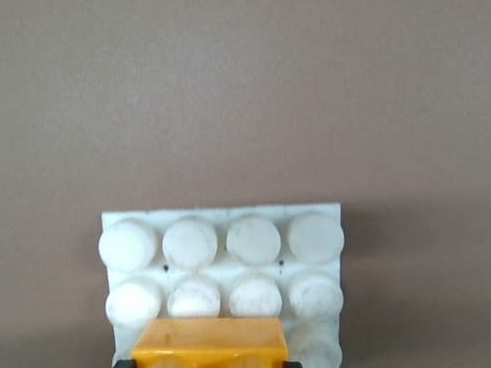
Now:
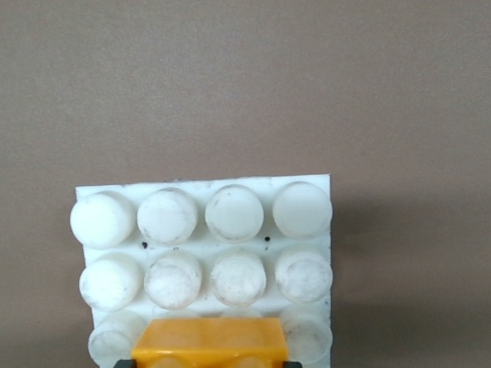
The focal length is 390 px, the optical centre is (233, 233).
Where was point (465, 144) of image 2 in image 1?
[464, 177]
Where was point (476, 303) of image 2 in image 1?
[473, 322]
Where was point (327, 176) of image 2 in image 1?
[338, 205]
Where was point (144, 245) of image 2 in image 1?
[165, 268]
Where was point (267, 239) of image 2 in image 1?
[281, 263]
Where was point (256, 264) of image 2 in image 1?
[272, 288]
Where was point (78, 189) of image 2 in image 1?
[104, 215]
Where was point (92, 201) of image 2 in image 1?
[121, 229]
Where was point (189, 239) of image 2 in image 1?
[211, 264]
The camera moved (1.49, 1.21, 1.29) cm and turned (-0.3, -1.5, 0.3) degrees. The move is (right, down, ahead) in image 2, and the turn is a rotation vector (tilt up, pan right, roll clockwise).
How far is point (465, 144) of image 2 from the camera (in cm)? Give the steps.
In image 1: (464, 177)
Lens distortion: small
Corrected for the turn = (464, 177) rotated by (0.3, 1.5, -0.3) degrees = (478, 173)
Parallax in y = 173 - 144 = 29 px
Pixels from centre = 173 - 233 = -60 px
Depth = (focal length * move down - pixels from centre * move ahead) / parallax = (390 * 1.21 - (-60) * 1.29) / 29 = (471.9 - (-77.4)) / 29 = 549.3 / 29 = 18.9 cm
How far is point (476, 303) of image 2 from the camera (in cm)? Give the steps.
In image 1: (473, 322)
Lens distortion: small
Corrected for the turn = (473, 322) rotated by (0.3, 1.5, -0.3) degrees = (487, 320)
Parallax in y = 320 - 303 = 17 px
Pixels from centre = 320 - 233 = 87 px
Depth = (focal length * move down - pixels from centre * move ahead) / parallax = (390 * 1.21 - 87 * 1.29) / 17 = (471.9 - 112.23) / 17 = 359.67 / 17 = 21.2 cm
